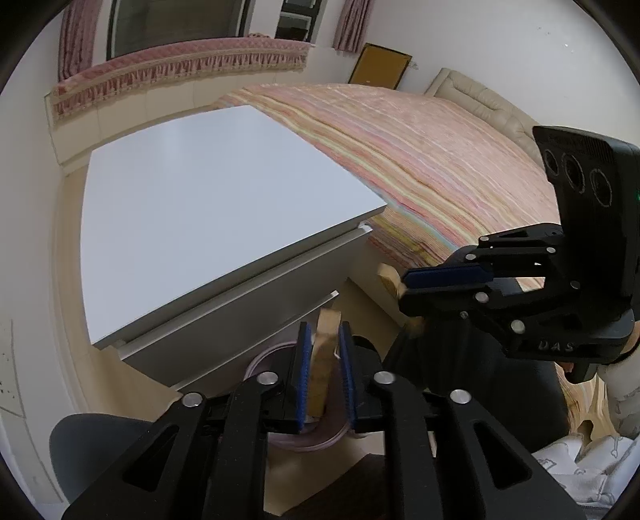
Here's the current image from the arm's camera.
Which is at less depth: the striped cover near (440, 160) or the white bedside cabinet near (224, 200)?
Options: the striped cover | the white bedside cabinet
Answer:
the white bedside cabinet
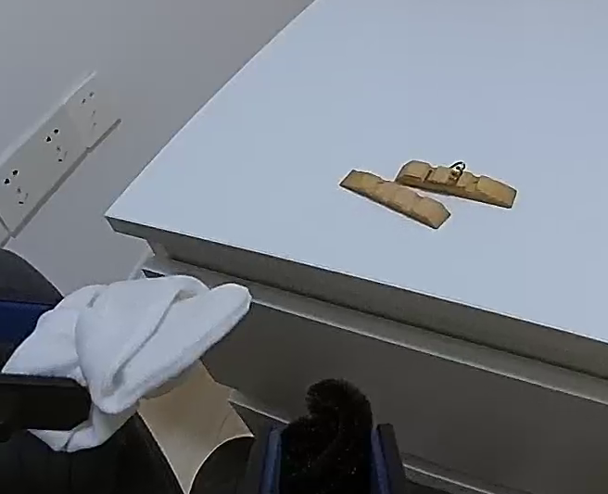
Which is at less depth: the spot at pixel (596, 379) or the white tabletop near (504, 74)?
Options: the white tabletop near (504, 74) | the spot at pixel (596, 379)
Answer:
the spot at pixel (596, 379)
